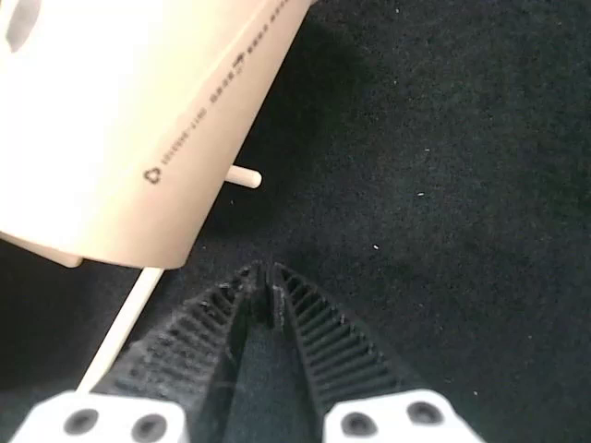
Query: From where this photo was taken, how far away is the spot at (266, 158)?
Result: Around 5.8 inches
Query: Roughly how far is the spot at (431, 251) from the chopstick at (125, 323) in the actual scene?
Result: Around 4.3 inches
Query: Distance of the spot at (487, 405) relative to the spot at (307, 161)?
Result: Around 4.2 inches
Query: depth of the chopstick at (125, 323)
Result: Around 5.7 inches
